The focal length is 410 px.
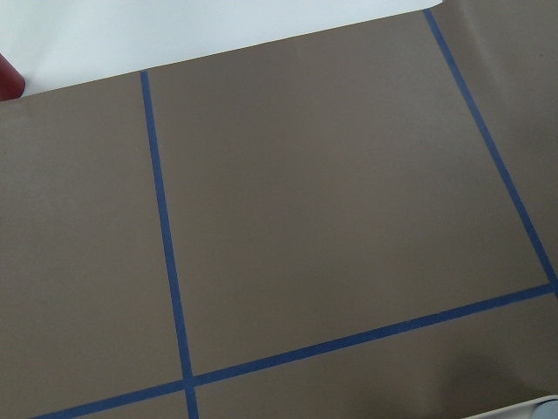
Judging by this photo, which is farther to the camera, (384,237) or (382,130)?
(382,130)

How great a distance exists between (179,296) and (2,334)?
19.4 centimetres

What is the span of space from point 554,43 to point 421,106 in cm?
21.2

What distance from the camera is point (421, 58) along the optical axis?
1.764ft

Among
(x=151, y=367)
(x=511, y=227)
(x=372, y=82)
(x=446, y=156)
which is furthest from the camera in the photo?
(x=372, y=82)

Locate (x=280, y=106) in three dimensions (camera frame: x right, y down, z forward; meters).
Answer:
(0.001, -0.136, 0.521)

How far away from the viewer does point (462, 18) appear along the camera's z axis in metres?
0.555

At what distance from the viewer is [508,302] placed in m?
0.429

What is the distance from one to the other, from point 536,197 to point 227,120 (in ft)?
1.247

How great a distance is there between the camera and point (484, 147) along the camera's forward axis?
0.491 m

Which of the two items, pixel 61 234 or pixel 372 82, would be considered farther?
pixel 372 82

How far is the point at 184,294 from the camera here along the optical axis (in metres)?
0.444

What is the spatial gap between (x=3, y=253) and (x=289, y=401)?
14.33 inches

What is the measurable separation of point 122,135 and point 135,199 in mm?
91

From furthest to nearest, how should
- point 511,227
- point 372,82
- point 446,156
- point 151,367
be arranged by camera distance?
point 372,82 → point 446,156 → point 511,227 → point 151,367

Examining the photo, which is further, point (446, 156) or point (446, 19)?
point (446, 19)

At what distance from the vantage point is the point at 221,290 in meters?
0.444

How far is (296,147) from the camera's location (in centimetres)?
49.9

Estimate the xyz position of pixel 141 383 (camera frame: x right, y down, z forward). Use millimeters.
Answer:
(-141, 176, 414)

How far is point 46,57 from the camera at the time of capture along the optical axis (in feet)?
2.271

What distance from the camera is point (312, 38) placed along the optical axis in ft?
1.821

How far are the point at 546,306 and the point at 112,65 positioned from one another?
708 millimetres

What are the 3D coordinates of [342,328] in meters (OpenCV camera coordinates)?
(0.066, 0.123, 0.426)
